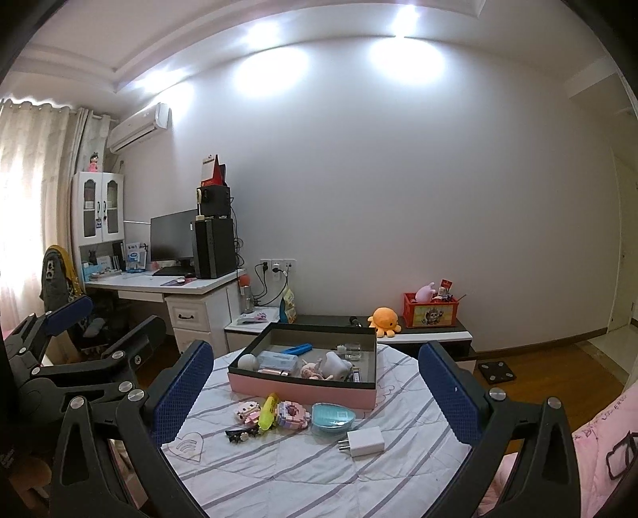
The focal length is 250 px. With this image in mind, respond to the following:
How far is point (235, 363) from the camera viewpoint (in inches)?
17.87

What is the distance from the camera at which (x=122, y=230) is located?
6.309 feet

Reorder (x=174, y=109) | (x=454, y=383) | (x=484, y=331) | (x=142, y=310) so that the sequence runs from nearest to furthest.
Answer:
1. (x=454, y=383)
2. (x=484, y=331)
3. (x=174, y=109)
4. (x=142, y=310)

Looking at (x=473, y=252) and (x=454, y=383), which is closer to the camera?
(x=454, y=383)

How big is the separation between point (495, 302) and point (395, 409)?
1.58 meters

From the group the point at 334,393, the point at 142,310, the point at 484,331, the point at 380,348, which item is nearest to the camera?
the point at 334,393

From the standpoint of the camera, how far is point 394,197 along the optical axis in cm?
144.4

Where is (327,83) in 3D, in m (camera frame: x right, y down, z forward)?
(0.100, -1.344, 1.363)

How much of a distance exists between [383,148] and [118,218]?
2473mm

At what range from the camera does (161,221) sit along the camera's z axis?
162.6cm

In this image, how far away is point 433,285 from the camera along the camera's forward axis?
1.37 m

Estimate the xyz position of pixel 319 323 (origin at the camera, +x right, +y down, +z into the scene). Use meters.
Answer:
(0.038, 0.314, 1.516)

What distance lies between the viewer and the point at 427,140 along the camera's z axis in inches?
52.15

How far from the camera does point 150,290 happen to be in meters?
1.28

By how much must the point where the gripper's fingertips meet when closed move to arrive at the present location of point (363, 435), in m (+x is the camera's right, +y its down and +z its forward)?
(0.071, 0.198, 0.165)

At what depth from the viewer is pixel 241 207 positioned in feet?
5.39

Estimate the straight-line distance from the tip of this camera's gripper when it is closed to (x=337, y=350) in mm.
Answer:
456

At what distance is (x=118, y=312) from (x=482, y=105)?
330.1 cm

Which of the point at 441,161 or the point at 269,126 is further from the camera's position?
the point at 269,126

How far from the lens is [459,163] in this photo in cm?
131.0

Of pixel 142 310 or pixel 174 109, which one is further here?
pixel 142 310

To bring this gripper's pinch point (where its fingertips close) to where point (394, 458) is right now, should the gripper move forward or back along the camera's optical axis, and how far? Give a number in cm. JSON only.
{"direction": "forward", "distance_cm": 12.6}

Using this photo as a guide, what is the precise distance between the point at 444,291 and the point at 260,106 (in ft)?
6.00

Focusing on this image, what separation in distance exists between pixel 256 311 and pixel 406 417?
142.0 cm

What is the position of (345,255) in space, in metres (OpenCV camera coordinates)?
(0.207, -0.114, 1.567)

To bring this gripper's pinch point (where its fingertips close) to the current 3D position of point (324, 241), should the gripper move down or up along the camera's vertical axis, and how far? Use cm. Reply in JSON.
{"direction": "up", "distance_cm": 23.8}

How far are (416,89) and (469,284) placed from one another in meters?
1.42
